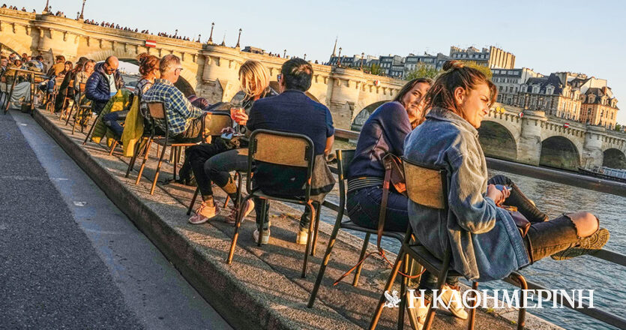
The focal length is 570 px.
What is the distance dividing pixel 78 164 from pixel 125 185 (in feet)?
6.96

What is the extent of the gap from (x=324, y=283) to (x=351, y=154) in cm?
65

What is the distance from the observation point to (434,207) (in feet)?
6.43

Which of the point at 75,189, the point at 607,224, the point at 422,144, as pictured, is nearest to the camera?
the point at 422,144

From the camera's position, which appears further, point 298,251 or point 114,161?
point 114,161

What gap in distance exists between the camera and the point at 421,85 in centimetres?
298

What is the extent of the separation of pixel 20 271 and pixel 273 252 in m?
1.24

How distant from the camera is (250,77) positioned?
3.98m

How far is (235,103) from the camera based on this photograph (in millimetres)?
4645

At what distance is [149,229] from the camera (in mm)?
3572

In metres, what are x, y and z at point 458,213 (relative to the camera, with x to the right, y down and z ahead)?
(0.47, 0.16, 1.86)

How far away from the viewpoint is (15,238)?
304 centimetres

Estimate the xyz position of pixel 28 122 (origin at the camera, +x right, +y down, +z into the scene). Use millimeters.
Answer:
(-4936, -734, 9852)

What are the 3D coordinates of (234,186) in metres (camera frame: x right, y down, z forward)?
(-0.51, 0.14, 3.70)

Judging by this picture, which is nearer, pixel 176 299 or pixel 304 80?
pixel 176 299

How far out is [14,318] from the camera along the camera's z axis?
2.09 meters

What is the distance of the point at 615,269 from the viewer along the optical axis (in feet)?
35.4

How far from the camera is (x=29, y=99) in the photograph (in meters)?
11.8

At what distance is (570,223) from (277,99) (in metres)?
1.65

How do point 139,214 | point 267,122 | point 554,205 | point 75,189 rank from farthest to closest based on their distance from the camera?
point 554,205 > point 75,189 > point 139,214 > point 267,122

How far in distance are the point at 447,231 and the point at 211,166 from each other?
6.21 feet

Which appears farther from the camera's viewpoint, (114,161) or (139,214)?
(114,161)

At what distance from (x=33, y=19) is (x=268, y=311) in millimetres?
27905
